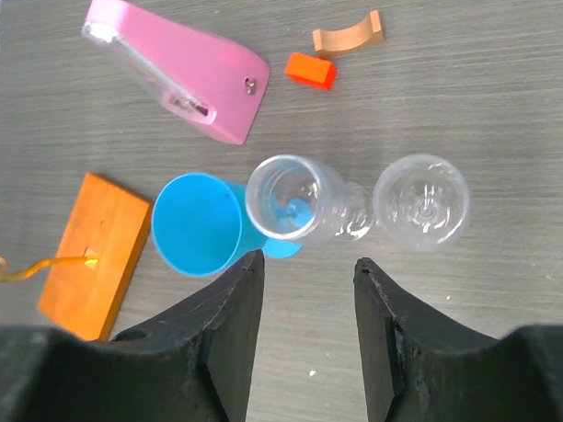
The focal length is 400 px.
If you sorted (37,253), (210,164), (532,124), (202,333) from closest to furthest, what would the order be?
(202,333) < (532,124) < (210,164) < (37,253)

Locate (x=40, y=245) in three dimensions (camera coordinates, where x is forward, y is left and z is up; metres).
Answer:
(0.627, 0.360, -0.053)

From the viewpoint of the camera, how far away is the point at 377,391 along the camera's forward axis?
8.9 cm

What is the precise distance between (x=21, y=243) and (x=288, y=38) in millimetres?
509

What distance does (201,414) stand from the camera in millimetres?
70

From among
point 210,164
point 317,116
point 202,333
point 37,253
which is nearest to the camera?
point 202,333

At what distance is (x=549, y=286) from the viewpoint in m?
0.356

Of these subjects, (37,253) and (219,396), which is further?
(37,253)

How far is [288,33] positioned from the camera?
1.595 ft

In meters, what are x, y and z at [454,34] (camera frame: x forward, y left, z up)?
(0.408, -0.184, 0.188)

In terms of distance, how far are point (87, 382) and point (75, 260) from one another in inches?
21.88

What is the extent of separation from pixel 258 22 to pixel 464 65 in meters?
0.257

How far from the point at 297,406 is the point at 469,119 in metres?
0.367

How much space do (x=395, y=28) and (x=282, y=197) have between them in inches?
10.30

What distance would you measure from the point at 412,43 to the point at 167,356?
1.484ft

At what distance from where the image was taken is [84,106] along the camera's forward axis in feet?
2.008

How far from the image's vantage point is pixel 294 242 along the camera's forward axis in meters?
0.288

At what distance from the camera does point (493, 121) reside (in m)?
0.387

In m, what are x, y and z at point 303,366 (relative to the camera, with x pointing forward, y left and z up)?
(0.449, -0.025, -0.177)

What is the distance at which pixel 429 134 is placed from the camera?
0.412 m

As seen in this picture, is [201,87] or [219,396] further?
[201,87]

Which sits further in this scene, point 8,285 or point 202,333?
point 8,285

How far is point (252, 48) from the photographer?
50.4cm
